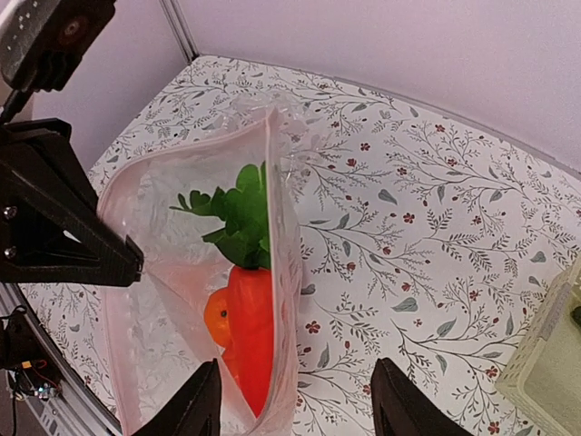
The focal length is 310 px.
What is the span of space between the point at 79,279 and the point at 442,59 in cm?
55.7

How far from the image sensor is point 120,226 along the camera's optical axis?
0.382ft

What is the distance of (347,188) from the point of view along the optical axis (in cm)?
45.6

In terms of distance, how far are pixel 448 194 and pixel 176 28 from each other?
0.733 meters

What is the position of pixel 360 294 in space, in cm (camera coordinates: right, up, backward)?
(8.8, -10.0, -38.0)

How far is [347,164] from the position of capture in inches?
18.70

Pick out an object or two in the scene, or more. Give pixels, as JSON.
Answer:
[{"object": "orange carrot", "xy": [256, 318]}]

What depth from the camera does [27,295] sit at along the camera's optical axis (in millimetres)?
450

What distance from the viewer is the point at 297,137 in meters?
0.516

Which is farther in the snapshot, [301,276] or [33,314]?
[33,314]

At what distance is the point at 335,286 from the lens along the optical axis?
0.389 meters

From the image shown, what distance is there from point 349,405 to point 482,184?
0.375 meters

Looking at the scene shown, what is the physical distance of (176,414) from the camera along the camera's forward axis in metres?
0.061

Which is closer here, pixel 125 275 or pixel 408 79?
pixel 125 275

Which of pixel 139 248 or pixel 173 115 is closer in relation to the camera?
pixel 139 248

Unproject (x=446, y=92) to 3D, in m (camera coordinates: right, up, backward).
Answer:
(0.281, 0.226, -0.485)

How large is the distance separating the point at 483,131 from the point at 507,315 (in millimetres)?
327

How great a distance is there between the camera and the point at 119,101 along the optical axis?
2.050ft
